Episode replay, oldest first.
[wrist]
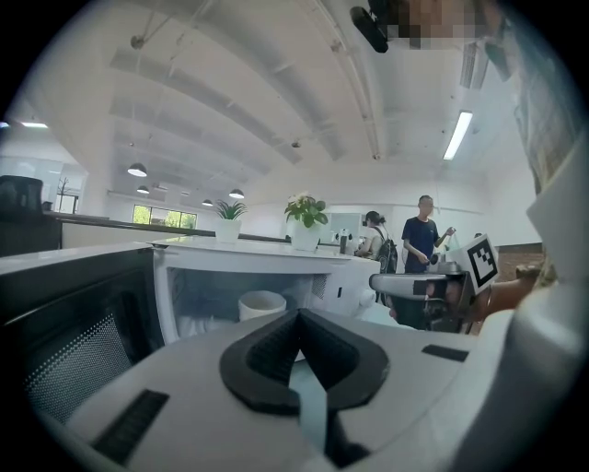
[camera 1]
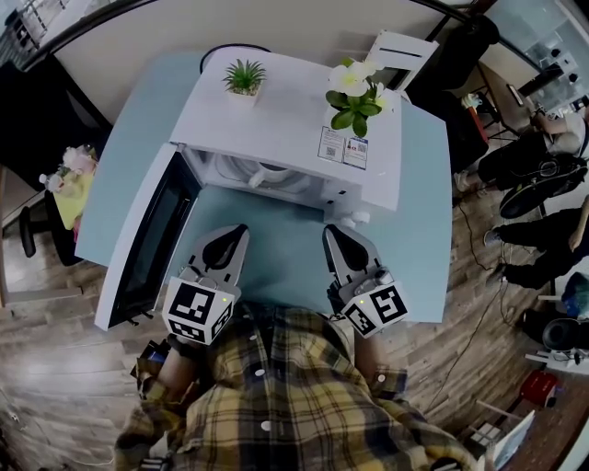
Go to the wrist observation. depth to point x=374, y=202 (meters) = 3.28
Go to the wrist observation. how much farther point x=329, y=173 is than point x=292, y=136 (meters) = 0.78
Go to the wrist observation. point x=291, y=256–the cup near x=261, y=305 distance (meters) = 0.16
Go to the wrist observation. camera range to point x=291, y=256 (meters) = 0.23
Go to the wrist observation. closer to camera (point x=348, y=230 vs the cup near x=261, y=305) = cup near x=261, y=305
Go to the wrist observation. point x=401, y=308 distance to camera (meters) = 0.16
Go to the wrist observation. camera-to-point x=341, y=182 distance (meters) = 3.68
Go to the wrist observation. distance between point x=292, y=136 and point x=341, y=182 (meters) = 1.79
